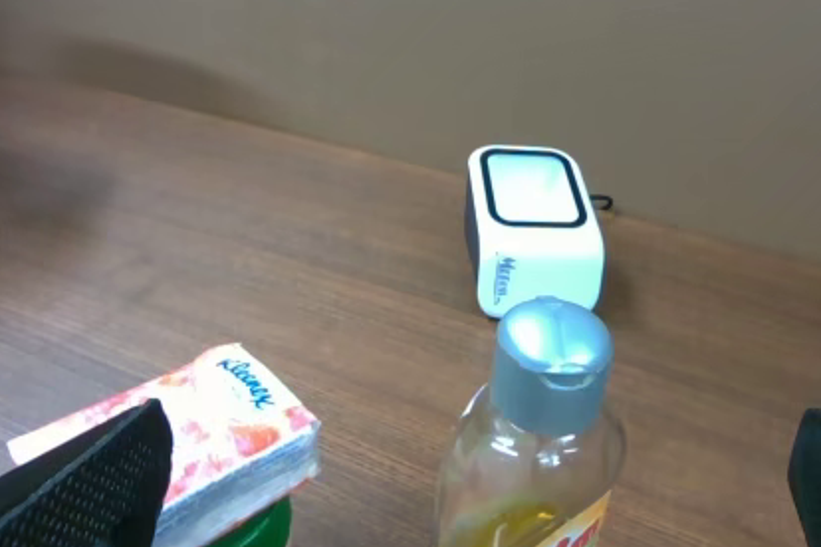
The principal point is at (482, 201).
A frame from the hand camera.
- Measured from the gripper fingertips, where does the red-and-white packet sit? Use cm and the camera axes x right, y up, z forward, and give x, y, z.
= -7.4, -3.4, 10.3
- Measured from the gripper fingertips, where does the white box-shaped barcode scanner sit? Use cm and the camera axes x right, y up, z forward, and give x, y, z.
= 3.7, 1.2, 35.0
